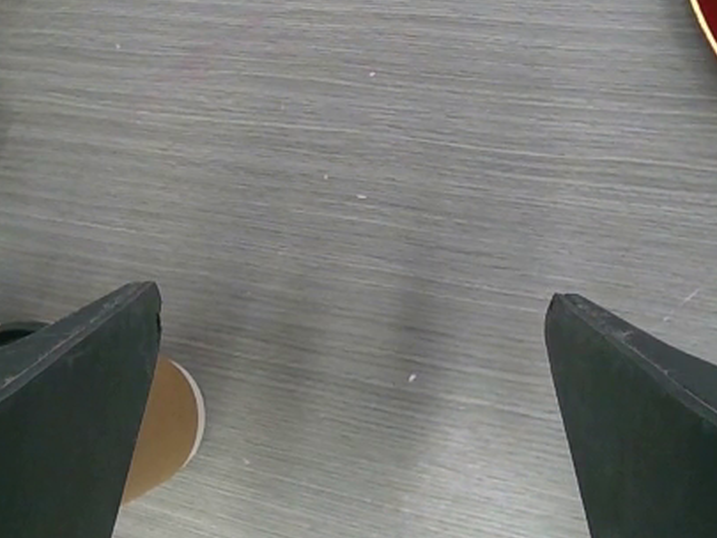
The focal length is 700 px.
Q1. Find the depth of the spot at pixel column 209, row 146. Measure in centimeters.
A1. About 36.7 cm

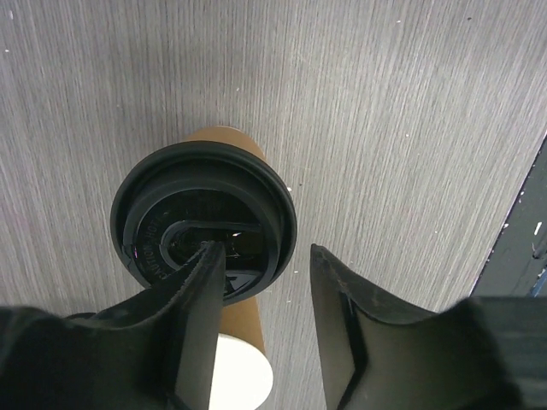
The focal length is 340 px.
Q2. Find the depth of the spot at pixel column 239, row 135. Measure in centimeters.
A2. About 22.2 cm

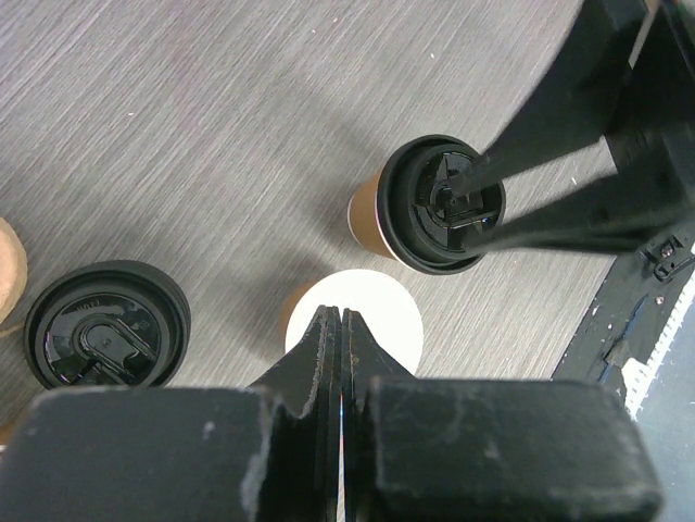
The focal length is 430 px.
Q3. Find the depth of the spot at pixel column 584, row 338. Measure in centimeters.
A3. About 44.3 cm

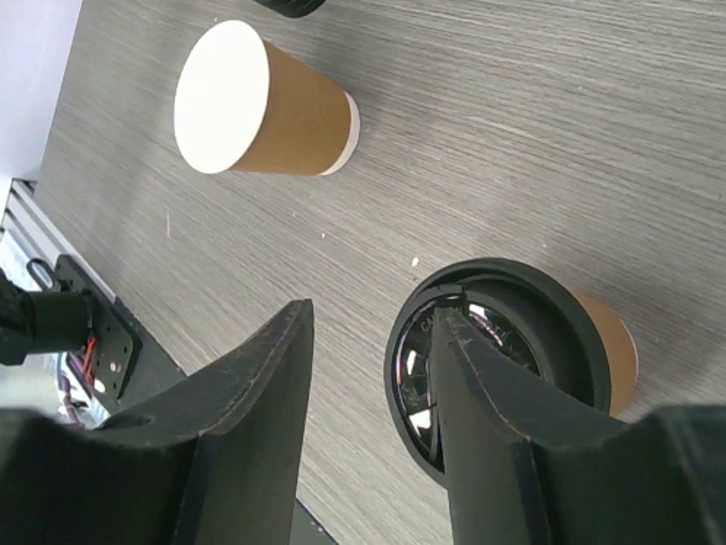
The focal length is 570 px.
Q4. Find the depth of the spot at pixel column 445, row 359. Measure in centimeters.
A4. About 11.7 cm

